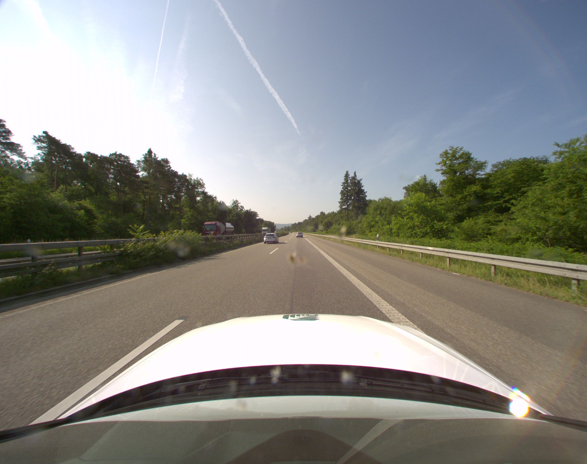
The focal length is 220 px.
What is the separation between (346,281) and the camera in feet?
22.1

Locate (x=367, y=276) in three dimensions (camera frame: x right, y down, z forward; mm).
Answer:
(2412, 1551, 7593)

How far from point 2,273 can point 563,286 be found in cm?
1370

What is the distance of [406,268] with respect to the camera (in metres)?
9.09

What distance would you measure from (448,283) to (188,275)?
28.5 ft

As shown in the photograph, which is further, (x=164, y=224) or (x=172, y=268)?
(x=164, y=224)

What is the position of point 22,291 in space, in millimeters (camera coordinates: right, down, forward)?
(-6806, 1477, 5436)

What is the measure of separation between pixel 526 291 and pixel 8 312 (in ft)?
38.5

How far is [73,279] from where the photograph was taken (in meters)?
6.64

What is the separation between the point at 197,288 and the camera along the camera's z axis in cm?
626

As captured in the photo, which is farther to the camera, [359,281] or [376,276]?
[376,276]

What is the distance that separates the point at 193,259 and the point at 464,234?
2369 centimetres

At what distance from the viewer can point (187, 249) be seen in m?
13.4

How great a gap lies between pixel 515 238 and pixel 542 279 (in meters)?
19.0

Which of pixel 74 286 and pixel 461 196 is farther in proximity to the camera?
pixel 461 196

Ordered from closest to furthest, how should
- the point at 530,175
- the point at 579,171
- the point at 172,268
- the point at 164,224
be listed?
the point at 172,268, the point at 579,171, the point at 530,175, the point at 164,224

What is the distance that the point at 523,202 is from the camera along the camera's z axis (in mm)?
15486

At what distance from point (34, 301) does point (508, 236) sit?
28.7 meters

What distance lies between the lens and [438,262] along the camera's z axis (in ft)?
30.7

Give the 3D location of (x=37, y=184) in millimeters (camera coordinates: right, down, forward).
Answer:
(-34753, -6124, 29396)

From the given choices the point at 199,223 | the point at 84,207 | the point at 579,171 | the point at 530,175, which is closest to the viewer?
the point at 579,171

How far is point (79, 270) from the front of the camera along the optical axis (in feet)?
23.5

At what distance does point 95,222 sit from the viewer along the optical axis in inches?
1472
